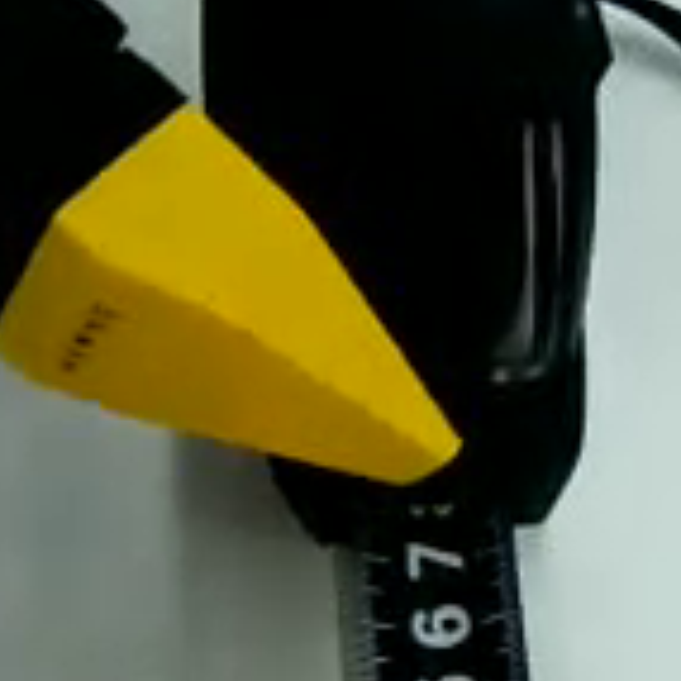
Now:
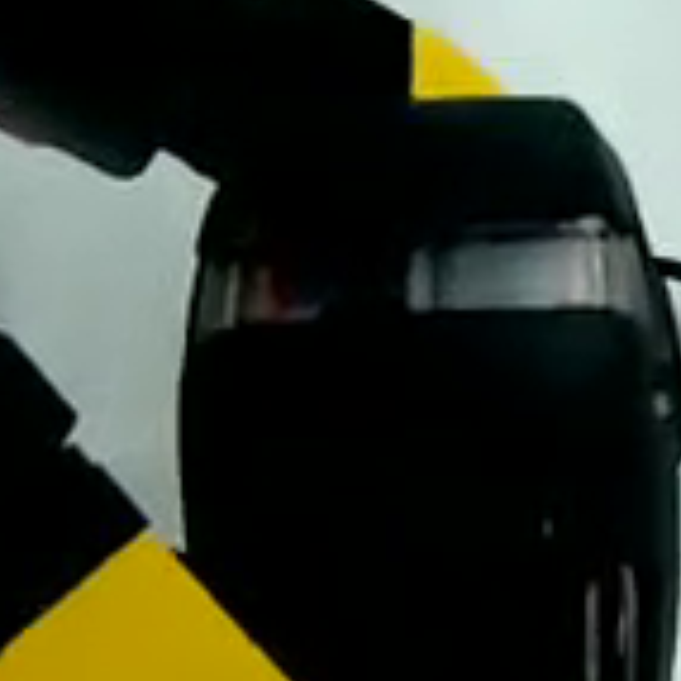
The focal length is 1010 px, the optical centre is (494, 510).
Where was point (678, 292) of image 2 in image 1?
[599, 14]
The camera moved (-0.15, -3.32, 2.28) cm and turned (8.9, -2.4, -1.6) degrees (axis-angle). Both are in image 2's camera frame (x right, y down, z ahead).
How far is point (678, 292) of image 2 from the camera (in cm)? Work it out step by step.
Match in image 1: (599, 14)
Lens distortion: too large to triangulate
Depth by eye: about 19.4 cm
